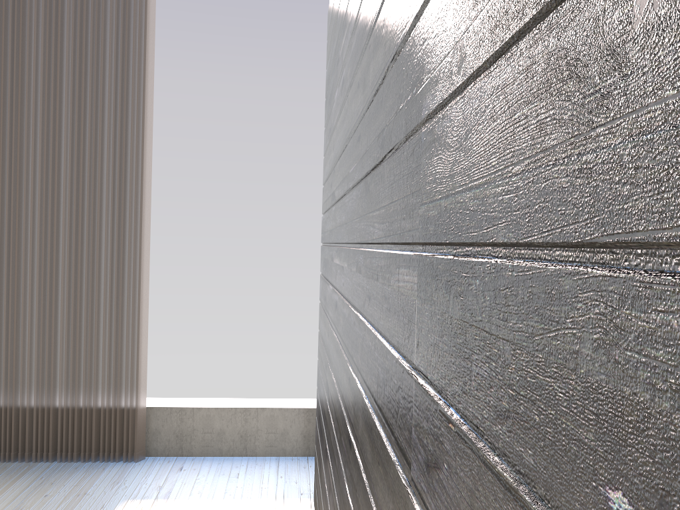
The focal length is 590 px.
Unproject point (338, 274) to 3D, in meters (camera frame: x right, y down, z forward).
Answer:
(0.00, 0.05, 1.61)

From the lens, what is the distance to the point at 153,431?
3070mm

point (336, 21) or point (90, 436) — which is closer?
point (336, 21)

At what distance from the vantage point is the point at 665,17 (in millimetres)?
210

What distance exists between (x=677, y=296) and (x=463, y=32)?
33cm

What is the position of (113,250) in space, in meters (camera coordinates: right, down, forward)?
(-1.14, -0.02, 2.97)

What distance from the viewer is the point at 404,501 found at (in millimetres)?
644

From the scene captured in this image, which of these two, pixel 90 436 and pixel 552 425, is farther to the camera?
pixel 90 436

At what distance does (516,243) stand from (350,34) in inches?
47.7

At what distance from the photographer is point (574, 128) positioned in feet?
0.91

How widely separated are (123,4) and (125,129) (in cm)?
62

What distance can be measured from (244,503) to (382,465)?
200 cm

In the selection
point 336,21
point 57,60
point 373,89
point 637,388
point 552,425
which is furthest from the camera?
point 57,60

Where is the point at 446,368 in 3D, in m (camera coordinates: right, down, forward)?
(0.09, 0.09, 0.49)

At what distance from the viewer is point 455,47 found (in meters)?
0.49

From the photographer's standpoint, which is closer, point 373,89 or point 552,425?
point 552,425

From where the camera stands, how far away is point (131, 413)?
117 inches

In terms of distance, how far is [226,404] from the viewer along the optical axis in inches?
124

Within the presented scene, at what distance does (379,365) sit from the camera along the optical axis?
0.84 metres

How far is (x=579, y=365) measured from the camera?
10.4 inches

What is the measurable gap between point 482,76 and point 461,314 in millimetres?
177

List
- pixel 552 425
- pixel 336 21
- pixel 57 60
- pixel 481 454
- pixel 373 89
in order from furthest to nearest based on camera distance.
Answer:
pixel 57 60 > pixel 336 21 > pixel 373 89 > pixel 481 454 > pixel 552 425

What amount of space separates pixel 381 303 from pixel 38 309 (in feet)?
8.59
